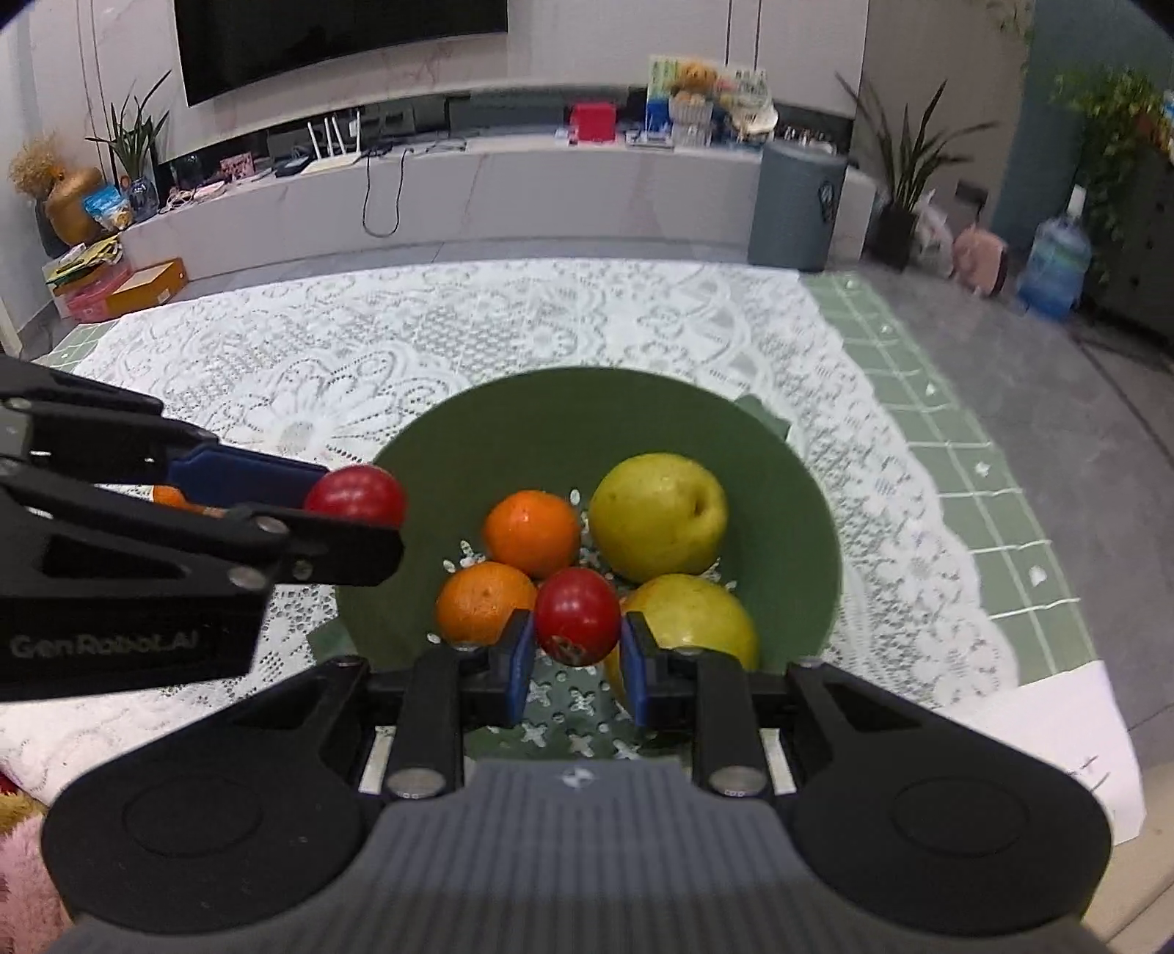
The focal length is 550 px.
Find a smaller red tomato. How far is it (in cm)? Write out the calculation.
Position in the image: (577, 615)
Edges: (577, 566), (577, 666)
Span in pixels = 666 - 566 = 100 px
Physical span ~ 2.8 cm
Depth = focal length * physical span / span in pixels = 550 * 2.8 / 100 = 15.4 cm
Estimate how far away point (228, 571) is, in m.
0.081
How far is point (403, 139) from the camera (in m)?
1.561
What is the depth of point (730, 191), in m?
1.482
